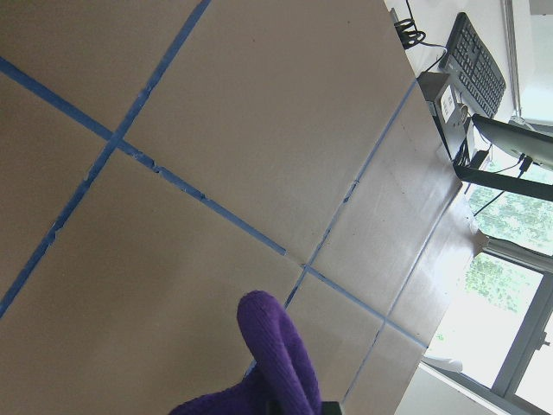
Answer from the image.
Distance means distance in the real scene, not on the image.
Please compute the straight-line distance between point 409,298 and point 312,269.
471 mm
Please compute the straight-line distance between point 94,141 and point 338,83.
360 mm
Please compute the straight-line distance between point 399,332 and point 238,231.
710 mm
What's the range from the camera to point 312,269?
695 mm
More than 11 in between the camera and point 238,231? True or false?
true
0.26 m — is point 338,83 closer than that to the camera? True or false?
false
